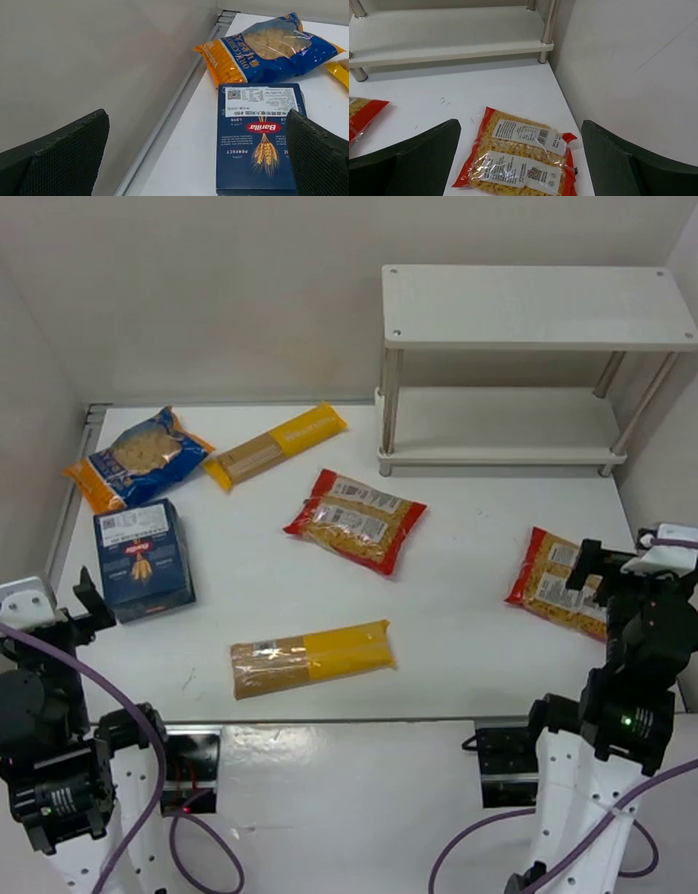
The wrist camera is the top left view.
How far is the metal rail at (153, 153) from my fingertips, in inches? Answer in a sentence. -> The metal rail at (153, 153) sits 16.5 inches from the gripper's fingertips.
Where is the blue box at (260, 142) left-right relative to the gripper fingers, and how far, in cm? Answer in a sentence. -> For the fingers to line up with the blue box at (260, 142), the hand should shift 8.0 centimetres to the right.
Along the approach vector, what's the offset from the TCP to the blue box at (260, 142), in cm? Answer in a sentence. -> The forward offset of the blue box at (260, 142) from the gripper's fingertips along the approach axis is 12.4 centimetres.
